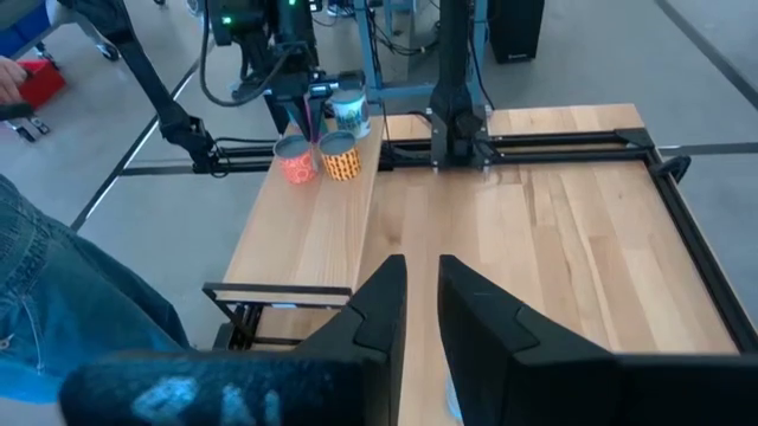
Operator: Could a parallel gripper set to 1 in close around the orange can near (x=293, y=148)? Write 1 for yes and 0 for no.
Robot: 0
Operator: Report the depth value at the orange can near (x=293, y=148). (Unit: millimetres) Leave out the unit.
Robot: 641
